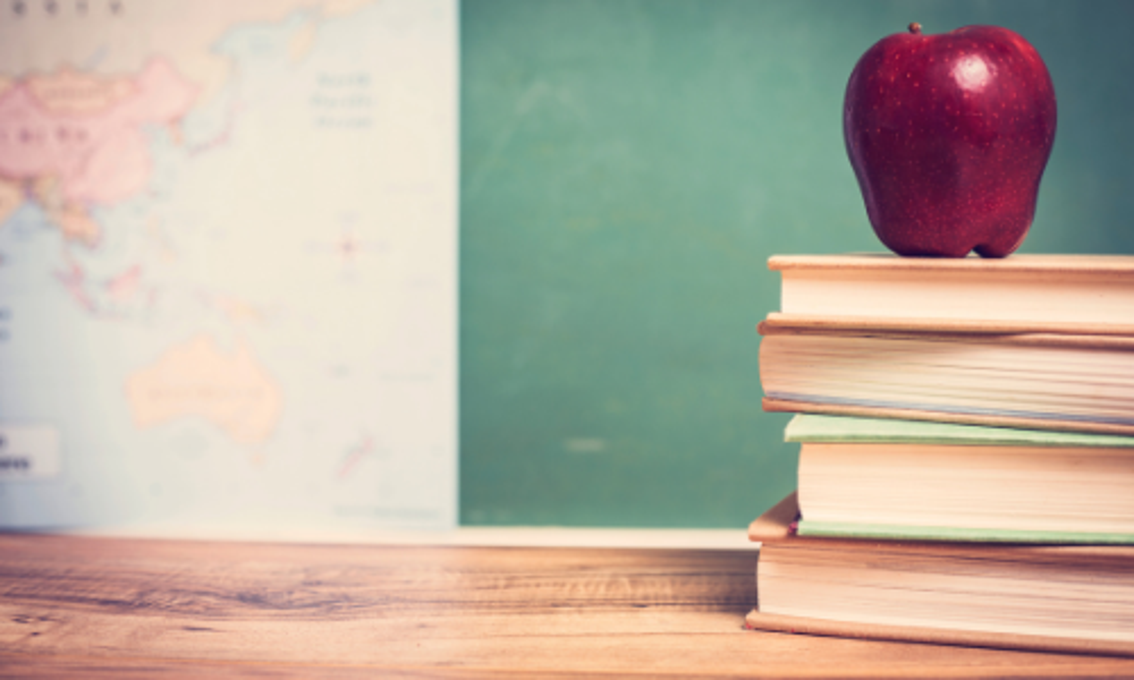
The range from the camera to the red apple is 37.6 centimetres.
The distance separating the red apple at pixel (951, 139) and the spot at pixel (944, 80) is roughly 2.1 centimetres.
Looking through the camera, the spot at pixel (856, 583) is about 37.5 centimetres away.
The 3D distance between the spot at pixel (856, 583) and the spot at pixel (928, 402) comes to 6.9 centimetres.
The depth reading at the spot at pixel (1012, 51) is 37.8 centimetres.
